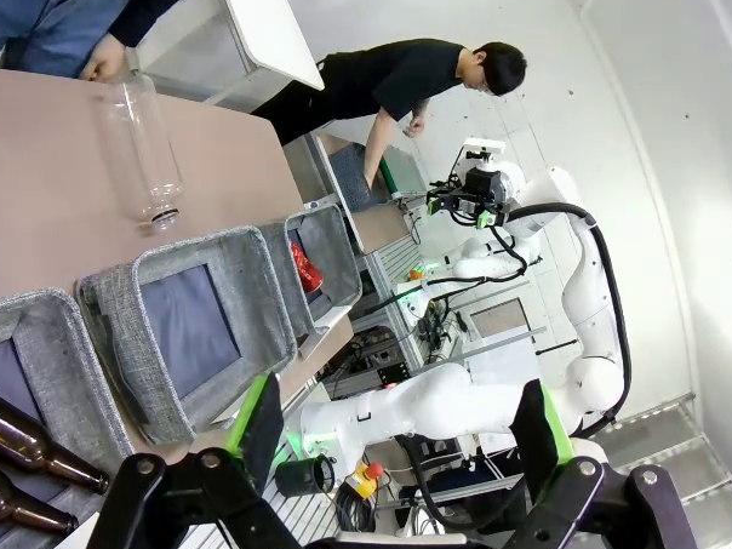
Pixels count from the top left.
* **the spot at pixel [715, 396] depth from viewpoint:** 255.8 cm.
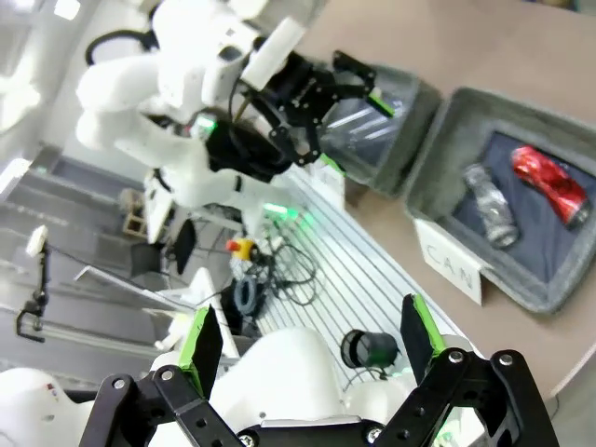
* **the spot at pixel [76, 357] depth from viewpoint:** 254.4 cm.
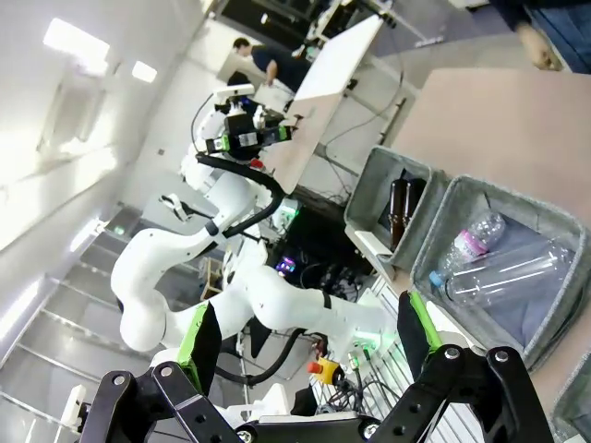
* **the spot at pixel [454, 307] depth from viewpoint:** 55.0 cm.
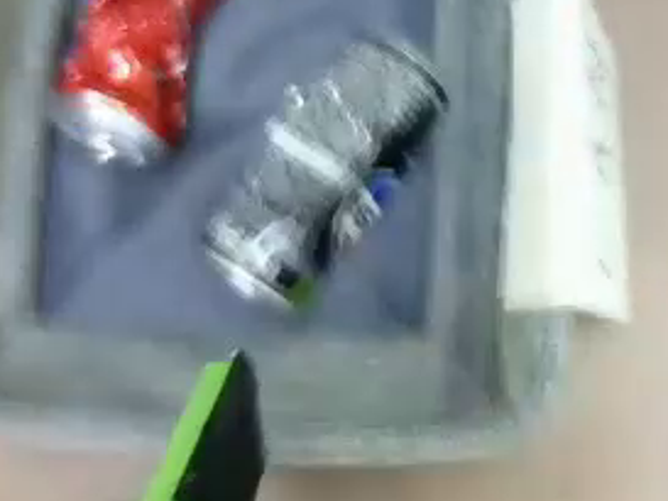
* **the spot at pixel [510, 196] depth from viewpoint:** 32.4 cm.
